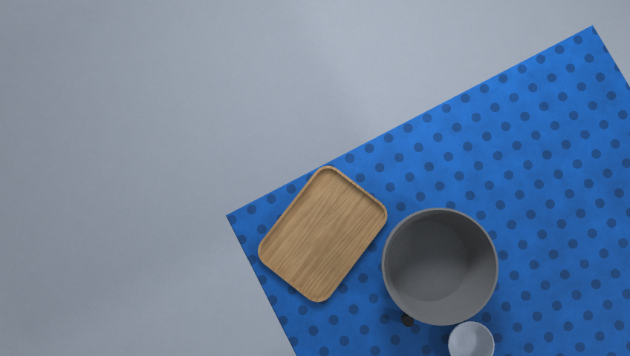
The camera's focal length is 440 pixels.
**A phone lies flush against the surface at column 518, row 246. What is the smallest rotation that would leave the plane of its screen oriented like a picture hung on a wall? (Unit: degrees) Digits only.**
90

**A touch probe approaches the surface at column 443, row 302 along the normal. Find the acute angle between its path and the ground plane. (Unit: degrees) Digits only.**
22

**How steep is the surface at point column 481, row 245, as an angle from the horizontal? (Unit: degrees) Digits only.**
78

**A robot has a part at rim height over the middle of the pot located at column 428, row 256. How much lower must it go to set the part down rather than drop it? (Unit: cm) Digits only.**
10

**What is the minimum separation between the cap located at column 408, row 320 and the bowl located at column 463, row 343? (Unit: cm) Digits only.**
8

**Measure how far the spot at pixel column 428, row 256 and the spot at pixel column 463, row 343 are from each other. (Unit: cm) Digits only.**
20

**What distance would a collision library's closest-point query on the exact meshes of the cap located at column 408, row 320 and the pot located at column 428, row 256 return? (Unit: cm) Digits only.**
2

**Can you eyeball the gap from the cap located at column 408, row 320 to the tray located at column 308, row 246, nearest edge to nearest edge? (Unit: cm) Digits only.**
15

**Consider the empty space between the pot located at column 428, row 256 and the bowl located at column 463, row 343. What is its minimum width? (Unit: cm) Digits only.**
4

